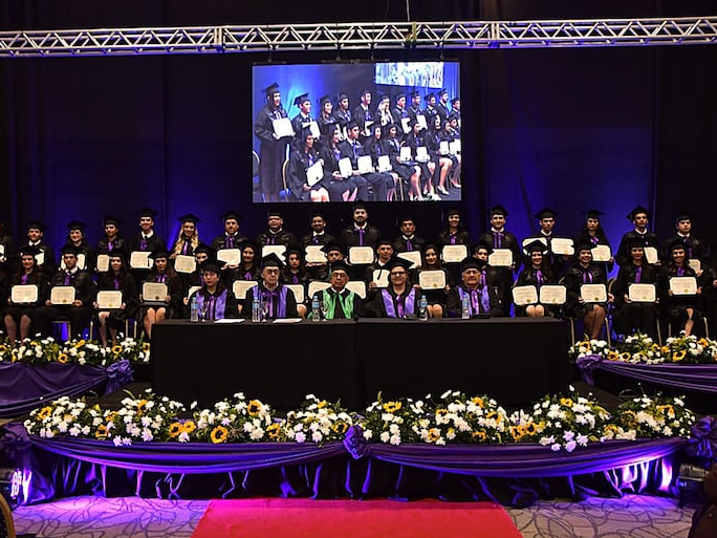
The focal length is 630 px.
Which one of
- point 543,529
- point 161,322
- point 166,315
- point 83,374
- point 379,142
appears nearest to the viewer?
point 543,529

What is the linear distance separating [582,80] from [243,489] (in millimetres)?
8774

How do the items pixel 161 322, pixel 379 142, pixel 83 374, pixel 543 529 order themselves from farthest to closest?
pixel 379 142, pixel 83 374, pixel 161 322, pixel 543 529

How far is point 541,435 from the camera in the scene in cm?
420

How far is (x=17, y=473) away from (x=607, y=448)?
3940 mm

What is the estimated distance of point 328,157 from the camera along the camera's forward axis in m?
9.42

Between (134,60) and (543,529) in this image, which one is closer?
(543,529)

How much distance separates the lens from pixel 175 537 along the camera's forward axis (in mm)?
3672

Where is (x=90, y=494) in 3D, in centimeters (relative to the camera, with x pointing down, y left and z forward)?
(158, 188, 440)

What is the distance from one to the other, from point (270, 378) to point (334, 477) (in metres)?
0.94

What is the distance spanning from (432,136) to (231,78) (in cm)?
355

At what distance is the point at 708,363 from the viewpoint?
6.51m

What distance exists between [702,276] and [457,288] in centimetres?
342

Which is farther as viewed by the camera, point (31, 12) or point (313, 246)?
point (31, 12)

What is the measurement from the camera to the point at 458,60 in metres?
9.51

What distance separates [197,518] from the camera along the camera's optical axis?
3950 mm

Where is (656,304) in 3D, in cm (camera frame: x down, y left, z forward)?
(45, -375, 800)

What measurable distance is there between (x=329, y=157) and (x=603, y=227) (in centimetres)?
469

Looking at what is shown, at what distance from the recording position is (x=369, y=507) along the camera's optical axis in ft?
13.4

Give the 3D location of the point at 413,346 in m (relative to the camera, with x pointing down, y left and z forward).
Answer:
(0.59, -0.41, 4.77)

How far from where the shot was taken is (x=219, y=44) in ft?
27.3

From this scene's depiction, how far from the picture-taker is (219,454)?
4.22m

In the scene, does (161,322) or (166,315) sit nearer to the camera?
(161,322)
